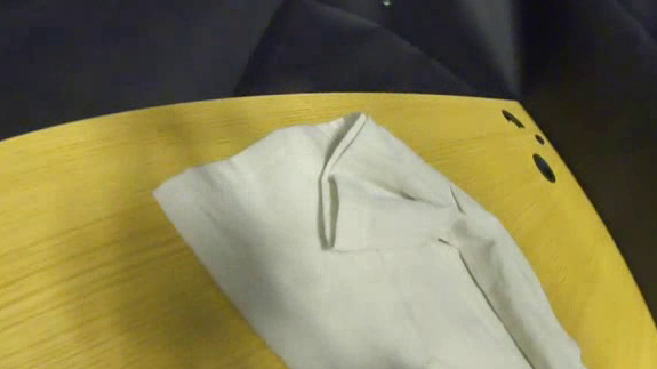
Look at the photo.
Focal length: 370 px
Assess if point (327,161) is at a larger distance from the camera than point (528,157). Format: JSON
Answer:
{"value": false}
Assess if point (208,360) is at a larger distance from the camera than point (107,169). Format: JSON
Answer:
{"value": false}
How much distance separates the camera from point (358,75), in centimetres? Format: JSON
Answer:
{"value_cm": 63.0}
